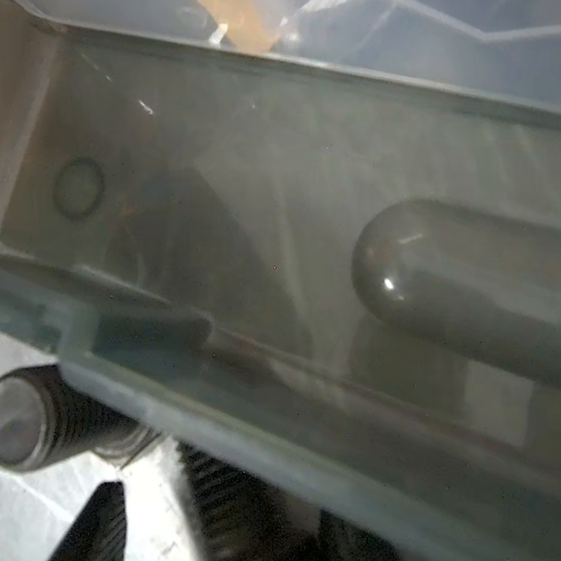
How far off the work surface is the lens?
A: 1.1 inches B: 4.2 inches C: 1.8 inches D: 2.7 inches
B
